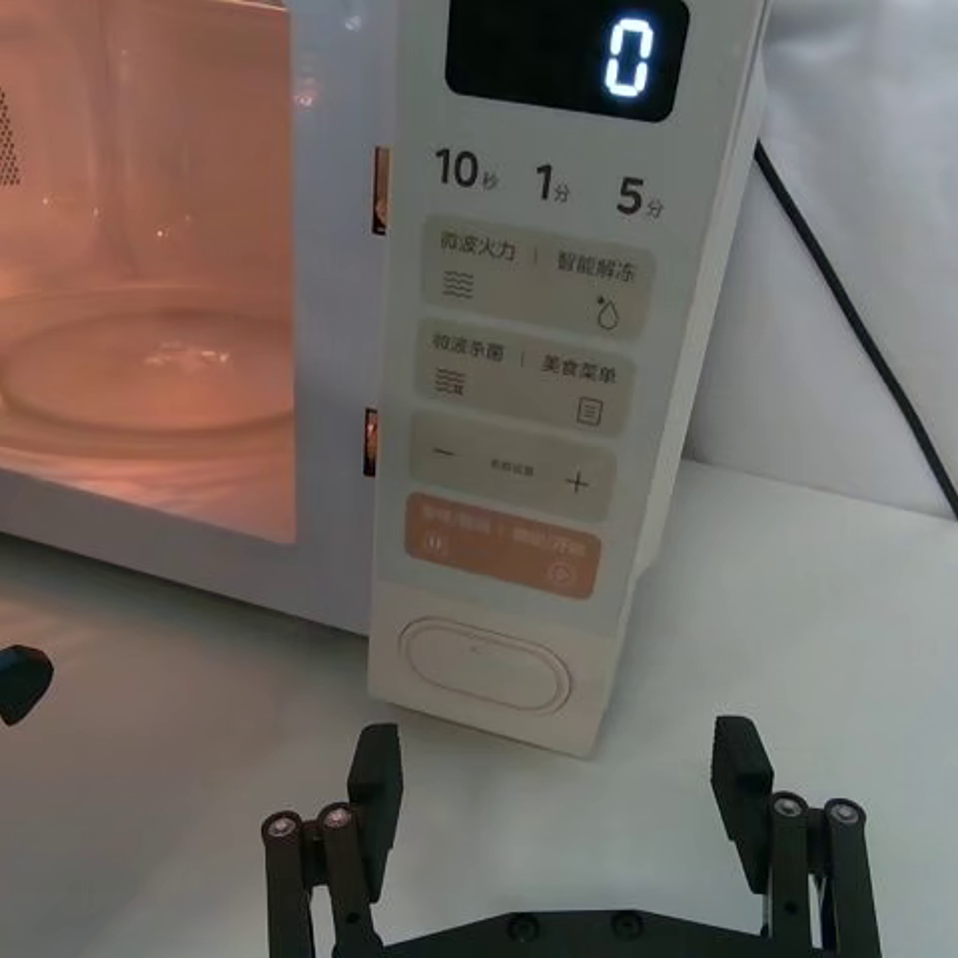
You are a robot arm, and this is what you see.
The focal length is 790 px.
Can you tell how far the wide cream button is from the camera? Answer in centimetres. Format: JSON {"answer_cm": 25.5}
Give an estimate of the overall length of the wide cream button. Answer in centimetres. Format: JSON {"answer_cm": 5.7}
How far is the orange key from where the picture was taken? Answer in centimetres. Format: JSON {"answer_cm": 23.3}
